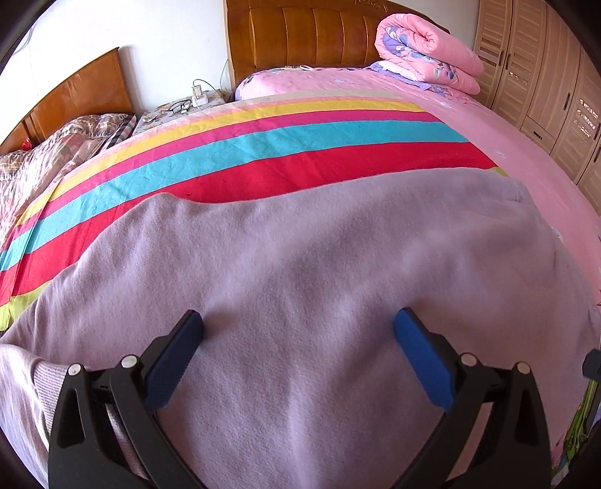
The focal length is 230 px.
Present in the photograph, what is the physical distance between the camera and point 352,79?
2.744 ft

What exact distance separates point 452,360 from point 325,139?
9.04 inches

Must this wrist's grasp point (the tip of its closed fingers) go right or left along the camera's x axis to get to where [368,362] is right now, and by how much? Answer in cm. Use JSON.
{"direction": "right", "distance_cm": 3.2}

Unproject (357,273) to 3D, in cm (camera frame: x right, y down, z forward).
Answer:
(3.0, 1.3, 12.0)

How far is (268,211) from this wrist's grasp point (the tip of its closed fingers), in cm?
6.4

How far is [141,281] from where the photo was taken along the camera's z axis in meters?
0.114

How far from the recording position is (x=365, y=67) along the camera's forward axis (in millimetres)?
1043

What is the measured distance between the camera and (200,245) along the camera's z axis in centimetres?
13.1

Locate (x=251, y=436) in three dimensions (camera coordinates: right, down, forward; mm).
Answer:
(-21, 83, 75)

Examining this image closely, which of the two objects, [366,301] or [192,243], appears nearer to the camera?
[366,301]

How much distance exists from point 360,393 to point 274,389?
0.126 feet

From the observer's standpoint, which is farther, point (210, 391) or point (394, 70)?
point (394, 70)

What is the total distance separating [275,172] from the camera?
0.633 feet

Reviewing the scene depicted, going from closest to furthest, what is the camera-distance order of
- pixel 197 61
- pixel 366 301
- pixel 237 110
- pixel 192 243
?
1. pixel 366 301
2. pixel 192 243
3. pixel 237 110
4. pixel 197 61

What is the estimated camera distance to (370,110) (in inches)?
11.70

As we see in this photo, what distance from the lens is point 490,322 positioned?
0.308ft

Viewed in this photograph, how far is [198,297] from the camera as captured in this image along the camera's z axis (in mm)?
113

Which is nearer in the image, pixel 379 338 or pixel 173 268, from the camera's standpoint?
pixel 379 338

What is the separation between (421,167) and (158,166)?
0.924 feet

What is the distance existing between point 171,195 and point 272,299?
0.107 metres

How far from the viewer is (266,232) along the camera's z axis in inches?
5.39

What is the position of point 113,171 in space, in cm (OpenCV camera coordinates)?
(-23.7, -9.7, 21.3)

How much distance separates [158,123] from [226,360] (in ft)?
3.733

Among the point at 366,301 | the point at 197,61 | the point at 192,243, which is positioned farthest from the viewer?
the point at 197,61

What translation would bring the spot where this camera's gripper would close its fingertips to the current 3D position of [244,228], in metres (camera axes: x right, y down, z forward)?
(-0.034, -0.047, 0.009)

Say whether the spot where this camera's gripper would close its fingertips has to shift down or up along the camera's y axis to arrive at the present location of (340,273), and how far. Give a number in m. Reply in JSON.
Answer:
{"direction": "up", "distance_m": 0.021}

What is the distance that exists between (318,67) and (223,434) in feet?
4.513
